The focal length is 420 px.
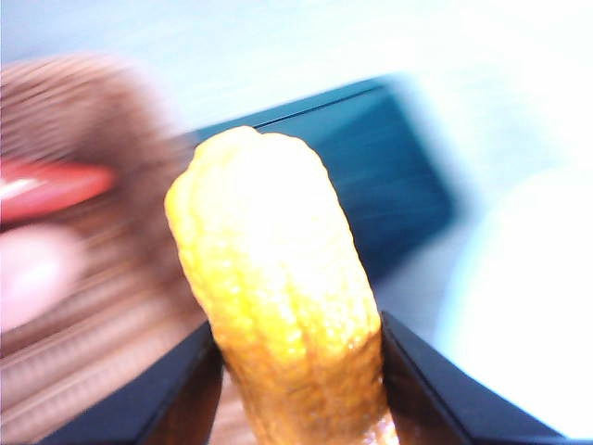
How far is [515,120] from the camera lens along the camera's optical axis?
532 mm

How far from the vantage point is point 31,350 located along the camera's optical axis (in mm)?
225

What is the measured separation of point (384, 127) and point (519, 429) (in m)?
0.38

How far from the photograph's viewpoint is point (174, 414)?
0.08 meters

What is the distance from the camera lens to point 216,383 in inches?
4.22

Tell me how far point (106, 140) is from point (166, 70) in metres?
0.10

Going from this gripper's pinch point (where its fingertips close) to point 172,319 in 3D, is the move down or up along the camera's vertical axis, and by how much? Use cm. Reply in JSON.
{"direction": "down", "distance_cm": 3.0}

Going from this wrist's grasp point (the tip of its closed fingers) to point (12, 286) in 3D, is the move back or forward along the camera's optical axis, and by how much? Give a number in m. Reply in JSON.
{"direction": "forward", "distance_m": 0.077}

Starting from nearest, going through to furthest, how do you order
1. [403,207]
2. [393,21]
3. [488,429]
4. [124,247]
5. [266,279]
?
[488,429]
[266,279]
[124,247]
[403,207]
[393,21]

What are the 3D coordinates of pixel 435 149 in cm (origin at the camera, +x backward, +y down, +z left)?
(-44.1, -7.7, -13.8)

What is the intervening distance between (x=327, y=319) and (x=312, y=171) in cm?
3.7

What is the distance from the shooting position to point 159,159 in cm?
23.7

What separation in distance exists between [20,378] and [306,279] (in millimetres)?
201

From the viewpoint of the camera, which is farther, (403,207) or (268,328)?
(403,207)

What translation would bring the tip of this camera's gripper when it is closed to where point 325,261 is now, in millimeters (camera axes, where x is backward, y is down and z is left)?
(20, -20, -4)

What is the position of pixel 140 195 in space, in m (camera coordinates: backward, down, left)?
(-0.250, -0.017, 0.097)

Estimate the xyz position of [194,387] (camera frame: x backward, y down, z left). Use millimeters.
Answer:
(-92, 36, 24)

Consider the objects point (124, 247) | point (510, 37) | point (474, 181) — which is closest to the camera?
point (124, 247)

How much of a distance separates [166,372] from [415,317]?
296 millimetres

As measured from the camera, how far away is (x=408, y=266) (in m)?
0.37

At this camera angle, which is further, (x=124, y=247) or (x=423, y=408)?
(x=124, y=247)

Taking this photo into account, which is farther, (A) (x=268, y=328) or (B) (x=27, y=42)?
(B) (x=27, y=42)

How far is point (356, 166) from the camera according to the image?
382mm

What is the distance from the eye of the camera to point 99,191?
265mm

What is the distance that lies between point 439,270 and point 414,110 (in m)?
0.17

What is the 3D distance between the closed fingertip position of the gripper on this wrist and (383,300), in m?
0.23

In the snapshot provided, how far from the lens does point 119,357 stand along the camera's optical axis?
0.24 m
